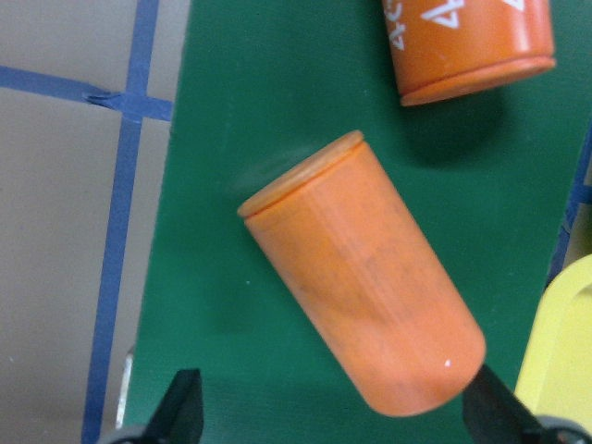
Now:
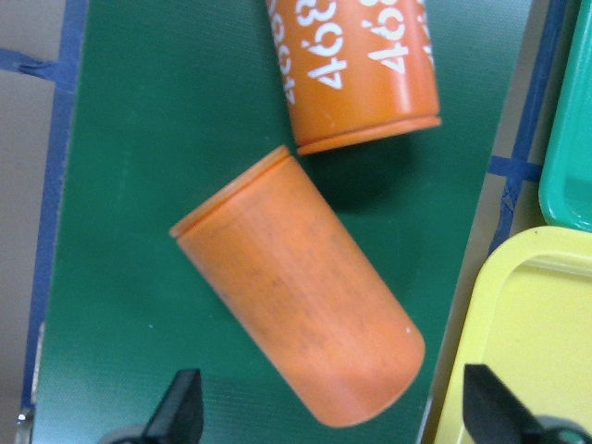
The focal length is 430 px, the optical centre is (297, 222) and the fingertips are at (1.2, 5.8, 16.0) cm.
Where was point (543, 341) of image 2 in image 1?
out of view
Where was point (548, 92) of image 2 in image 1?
out of view
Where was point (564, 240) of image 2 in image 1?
out of view
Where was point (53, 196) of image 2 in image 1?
[118, 222]
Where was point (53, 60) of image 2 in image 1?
[120, 91]
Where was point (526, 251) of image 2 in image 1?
[588, 276]
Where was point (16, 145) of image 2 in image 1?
[83, 174]
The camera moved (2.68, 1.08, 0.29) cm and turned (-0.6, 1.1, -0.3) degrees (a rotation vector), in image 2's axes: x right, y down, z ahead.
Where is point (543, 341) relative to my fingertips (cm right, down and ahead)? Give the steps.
In image 1: out of view, so can't triangulate
Depth by eye ≈ 24.9 cm
Right of the camera = (x - centre x) * depth / focal length = (543 - 297) * 24.9 / 430 = 14.2 cm
Down from the camera = (y - centre y) * depth / focal length = (341 - 222) * 24.9 / 430 = 6.9 cm
Offset = (right, down, depth) - fingertips = (14.2, 6.9, 24.9) - (1.2, 5.8, 16.0) = (13.0, 1.1, 8.9) cm
Between the fingers? no
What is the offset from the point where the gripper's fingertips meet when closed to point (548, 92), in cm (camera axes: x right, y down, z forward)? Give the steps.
In image 1: out of view, so can't triangulate
Depth by eye ≈ 22.7 cm
Right of the camera = (x - centre x) * depth / focal length = (548 - 297) * 22.7 / 430 = 13.3 cm
Down from the camera = (y - centre y) * depth / focal length = (92 - 222) * 22.7 / 430 = -6.9 cm
Offset = (right, down, depth) - fingertips = (13.3, -6.9, 22.7) - (1.2, 5.8, 16.0) = (12.1, -12.7, 6.7) cm
Between the fingers? no
